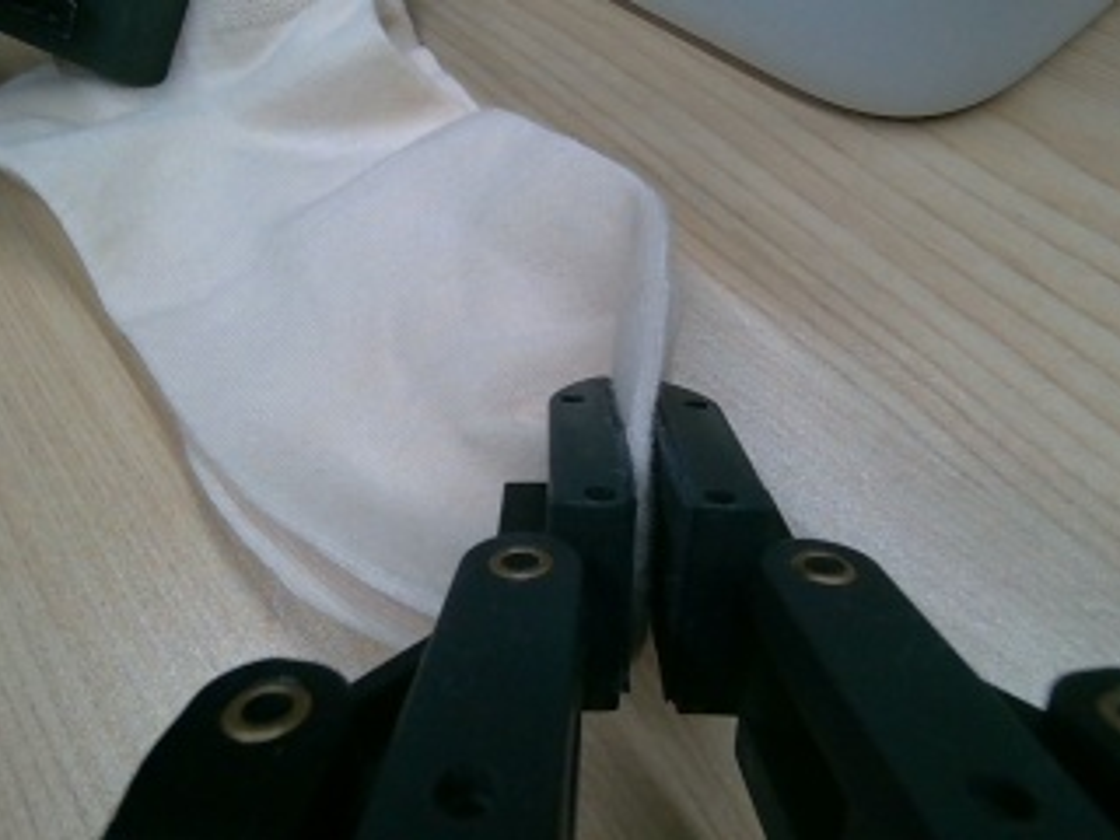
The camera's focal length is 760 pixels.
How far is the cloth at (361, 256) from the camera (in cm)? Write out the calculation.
Real span ≈ 7.8 cm
Opposite edges: (166, 398), (537, 128)
Span in pixels = √((537 - 166)² + (398 - 128)²) = 459 px
Distance from the camera = focal length · real span / span in pixels = 760 · 7.8 / 459 = 12.9 cm
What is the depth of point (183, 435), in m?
0.118
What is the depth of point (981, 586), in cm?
10.3
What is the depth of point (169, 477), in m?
0.122
